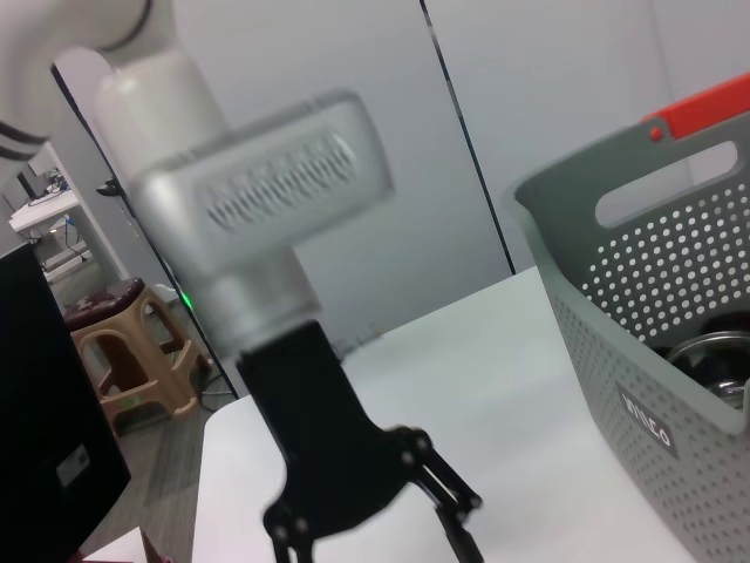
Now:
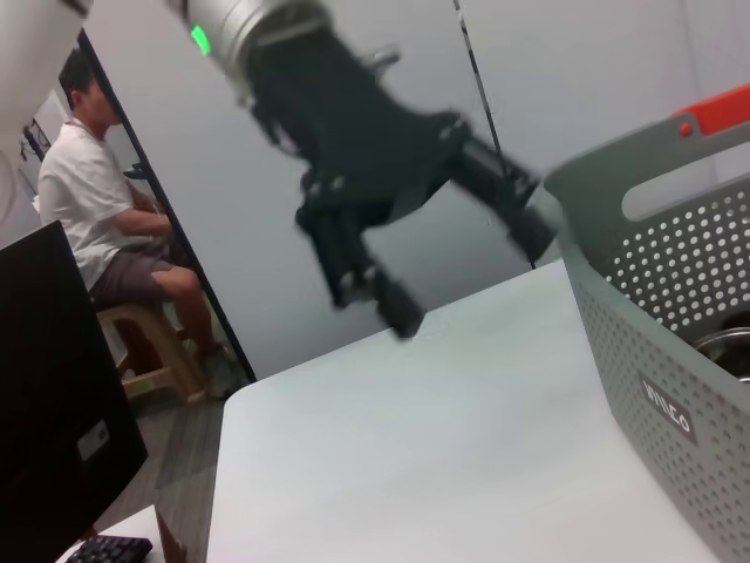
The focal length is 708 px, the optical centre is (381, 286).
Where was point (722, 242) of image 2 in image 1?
[698, 245]
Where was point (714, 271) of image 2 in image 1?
[691, 275]
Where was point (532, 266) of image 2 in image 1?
[512, 270]
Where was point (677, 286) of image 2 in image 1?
[655, 291]
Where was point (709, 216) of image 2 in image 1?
[684, 220]
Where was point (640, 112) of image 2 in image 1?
[613, 113]
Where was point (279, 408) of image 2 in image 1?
[260, 427]
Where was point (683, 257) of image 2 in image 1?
[660, 262]
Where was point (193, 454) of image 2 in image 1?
[182, 469]
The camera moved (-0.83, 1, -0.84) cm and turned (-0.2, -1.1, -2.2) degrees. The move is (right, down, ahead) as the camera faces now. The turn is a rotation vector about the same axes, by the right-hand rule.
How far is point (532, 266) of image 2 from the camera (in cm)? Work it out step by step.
In image 1: (512, 270)
Lens distortion: small
With the camera's turn undone = (512, 270) rotated by (0.2, 1.1, 2.2) degrees = (527, 273)
Parallax in y = 273 - 266 = 7 px, too small to triangulate
Estimated depth: about 90.9 cm
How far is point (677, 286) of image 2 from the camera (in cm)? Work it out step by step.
In image 1: (655, 291)
Lens distortion: small
With the camera's turn undone = (655, 291) rotated by (0.2, 1.1, 2.2) degrees = (670, 299)
Parallax in y = 299 - 286 = 13 px
Pixels from centre = 299 - 286 = 13 px
Depth = (focal length * move down - pixels from centre * move ahead) / parallax = (708 * 1 - 13 * (-0.84)) / 13 = (708 - (-10.92)) / 13 = 718.92 / 13 = 55.3 cm
